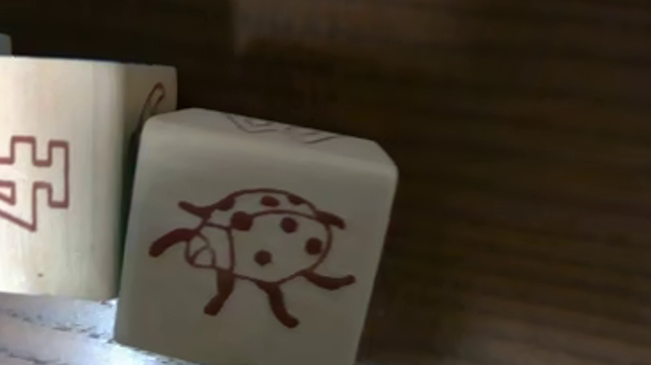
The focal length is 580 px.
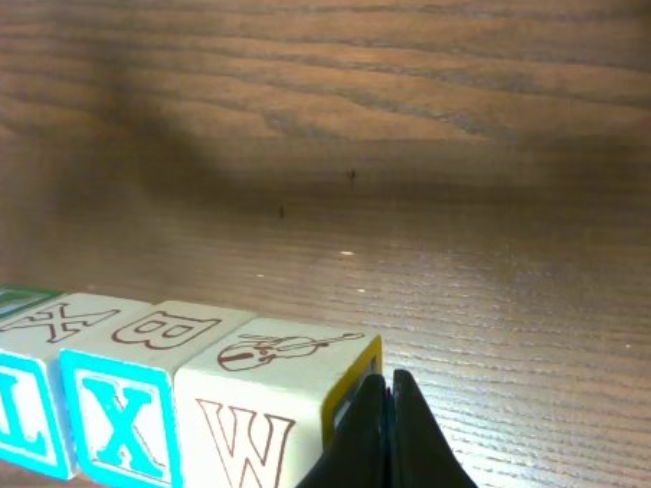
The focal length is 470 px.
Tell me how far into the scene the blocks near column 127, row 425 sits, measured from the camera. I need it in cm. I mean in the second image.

About 9.8 cm

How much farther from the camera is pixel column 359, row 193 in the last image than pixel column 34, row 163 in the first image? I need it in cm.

14.3 cm

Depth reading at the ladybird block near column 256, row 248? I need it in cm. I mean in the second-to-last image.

About 6.7 cm

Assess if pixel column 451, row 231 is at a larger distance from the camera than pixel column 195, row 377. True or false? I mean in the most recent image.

True

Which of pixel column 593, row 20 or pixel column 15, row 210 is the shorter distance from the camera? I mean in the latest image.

Pixel column 593, row 20

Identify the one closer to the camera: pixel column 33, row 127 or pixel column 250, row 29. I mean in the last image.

Pixel column 250, row 29

